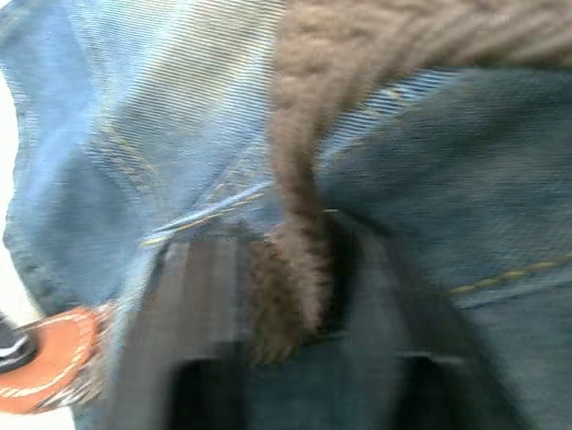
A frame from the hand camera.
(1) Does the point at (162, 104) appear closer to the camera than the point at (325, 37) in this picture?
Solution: No
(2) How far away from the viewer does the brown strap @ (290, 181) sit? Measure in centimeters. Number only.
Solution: 8
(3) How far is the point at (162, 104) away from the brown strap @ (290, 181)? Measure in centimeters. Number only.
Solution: 8
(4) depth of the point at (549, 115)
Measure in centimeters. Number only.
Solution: 7
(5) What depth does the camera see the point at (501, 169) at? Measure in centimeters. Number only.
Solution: 8
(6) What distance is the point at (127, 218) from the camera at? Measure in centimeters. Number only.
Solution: 15
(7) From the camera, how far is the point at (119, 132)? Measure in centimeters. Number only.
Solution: 15
